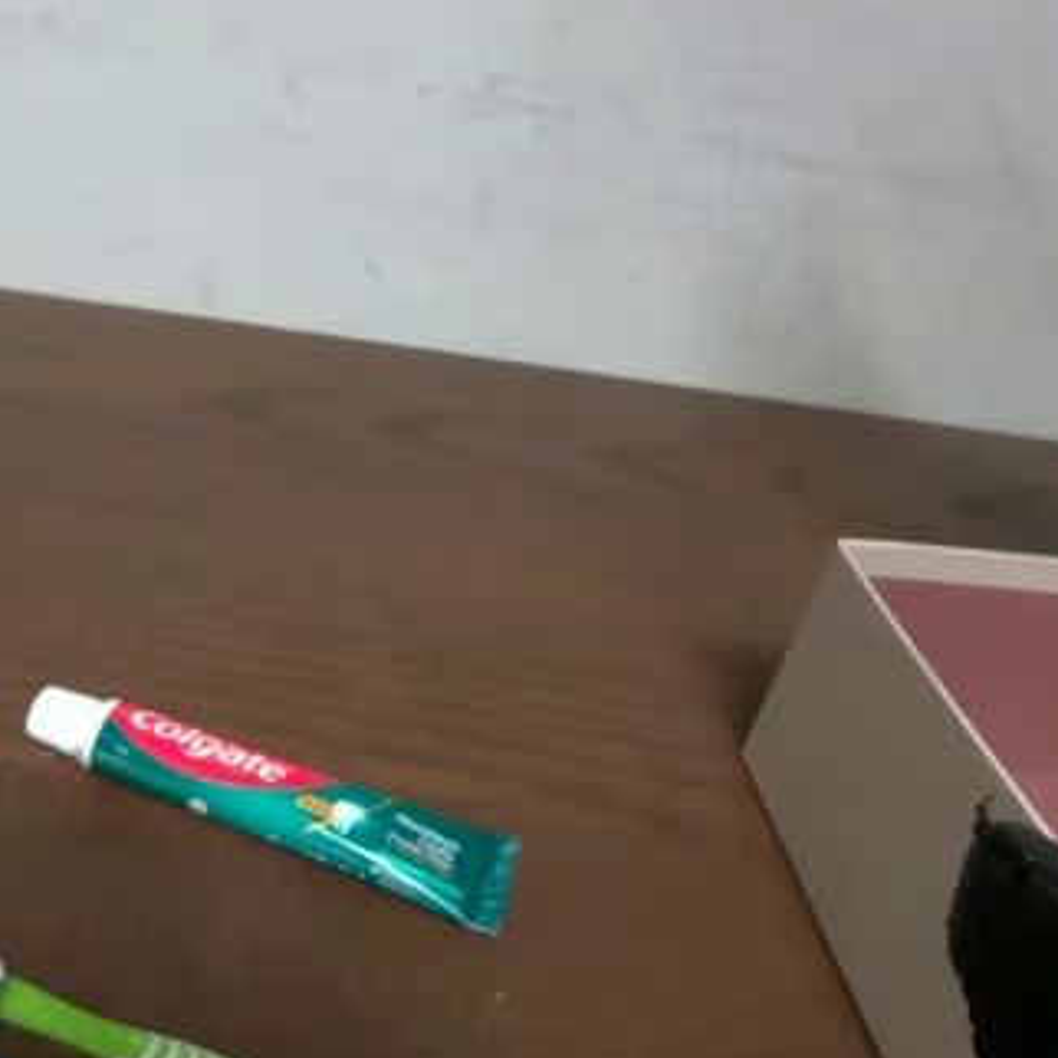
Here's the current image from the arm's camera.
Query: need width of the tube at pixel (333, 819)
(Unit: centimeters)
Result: 2.2 cm
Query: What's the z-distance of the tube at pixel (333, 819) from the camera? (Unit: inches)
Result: 11.7 in
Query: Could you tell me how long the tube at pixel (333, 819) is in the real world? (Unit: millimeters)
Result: 146 mm
